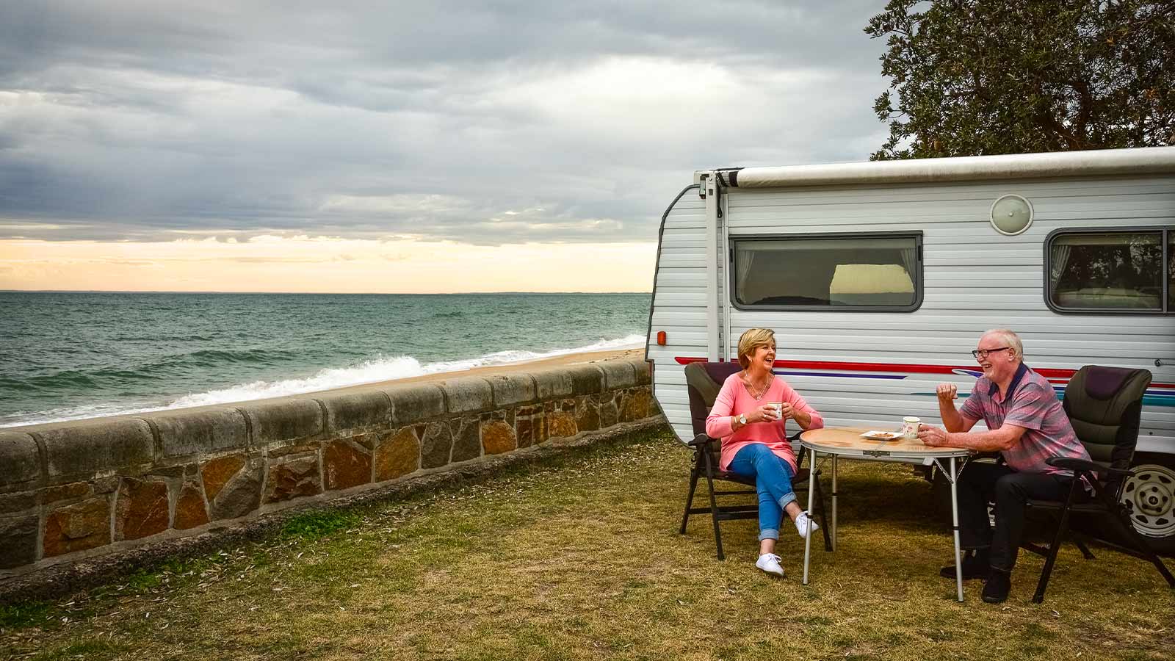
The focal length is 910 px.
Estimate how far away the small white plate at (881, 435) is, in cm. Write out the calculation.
Edge pixels: (861, 434), (902, 437)
Real size: about 20.6 cm
Size in pixels = sqrt((902 - 861)^2 + (437 - 434)^2) = 41 px
Depth = focal length * real size / size in pixels = 910 * 20.6 / 41 = 457.2 cm
